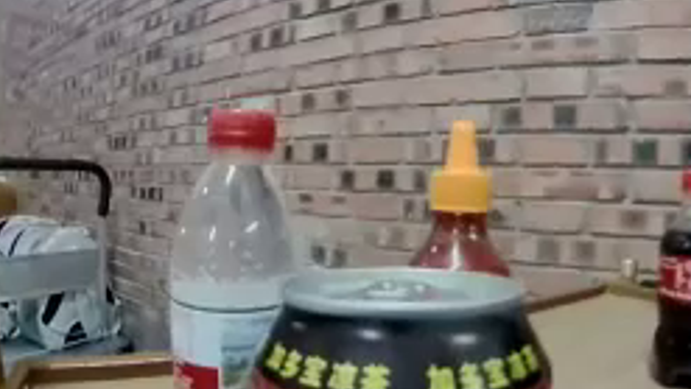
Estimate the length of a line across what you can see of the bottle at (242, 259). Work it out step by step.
Real size: about 5.7 cm
Edge pixels: (171, 256), (294, 262)
Size in the image = sqrt((294 - 171)^2 + (262 - 256)^2) = 123 px
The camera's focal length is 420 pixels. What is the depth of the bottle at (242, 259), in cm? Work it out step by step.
Distance from the camera = focal length * real size / size in the image = 420 * 5.7 / 123 = 19.5 cm
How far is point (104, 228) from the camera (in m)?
1.376
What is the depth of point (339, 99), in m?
0.927
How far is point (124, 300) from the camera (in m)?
1.456
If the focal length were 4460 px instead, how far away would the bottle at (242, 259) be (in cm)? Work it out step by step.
Distance from the camera = focal length * real size / size in the image = 4460 * 5.7 / 123 = 206.7 cm
